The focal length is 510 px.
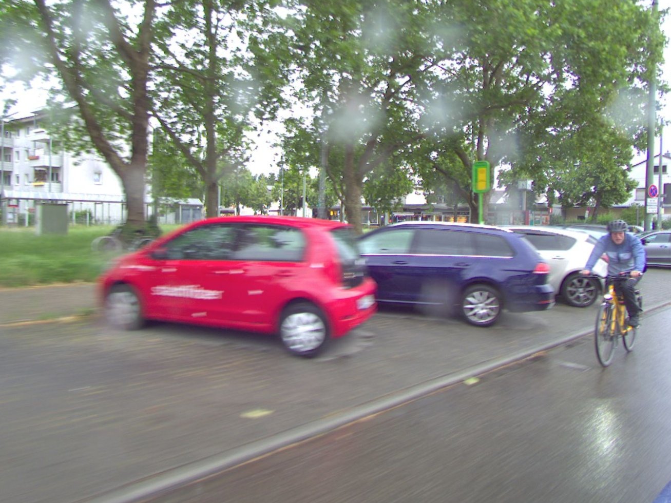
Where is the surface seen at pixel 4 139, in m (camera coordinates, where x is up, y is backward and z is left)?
(12.32, -54.45, 38.04)

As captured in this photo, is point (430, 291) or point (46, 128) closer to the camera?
point (430, 291)

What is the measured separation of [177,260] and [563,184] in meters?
60.0

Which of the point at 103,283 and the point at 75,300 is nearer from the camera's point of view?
the point at 103,283

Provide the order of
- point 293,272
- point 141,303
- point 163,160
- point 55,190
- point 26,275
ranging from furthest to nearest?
1. point 55,190
2. point 163,160
3. point 26,275
4. point 141,303
5. point 293,272

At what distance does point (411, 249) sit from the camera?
8.09 metres

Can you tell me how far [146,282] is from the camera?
19.9 ft

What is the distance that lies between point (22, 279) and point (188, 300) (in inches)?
190

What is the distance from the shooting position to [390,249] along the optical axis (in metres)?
8.24

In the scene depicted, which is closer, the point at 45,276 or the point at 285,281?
the point at 285,281

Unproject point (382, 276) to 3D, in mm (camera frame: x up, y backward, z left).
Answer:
(-364, -8080, -708)

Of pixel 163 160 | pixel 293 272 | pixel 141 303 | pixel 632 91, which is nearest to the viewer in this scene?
pixel 293 272

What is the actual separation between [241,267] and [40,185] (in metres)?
52.5

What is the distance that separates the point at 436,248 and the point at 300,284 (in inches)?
126

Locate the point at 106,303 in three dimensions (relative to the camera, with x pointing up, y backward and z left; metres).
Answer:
(-0.65, -6.33, 2.95)

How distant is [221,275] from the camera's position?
578 centimetres

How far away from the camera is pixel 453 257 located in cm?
794

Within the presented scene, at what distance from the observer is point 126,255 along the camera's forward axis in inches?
245

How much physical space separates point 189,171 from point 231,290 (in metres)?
17.7

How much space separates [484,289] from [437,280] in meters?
0.69

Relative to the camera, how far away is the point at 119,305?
6.17 metres

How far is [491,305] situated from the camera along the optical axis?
791cm

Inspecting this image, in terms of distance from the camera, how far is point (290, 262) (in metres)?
5.58
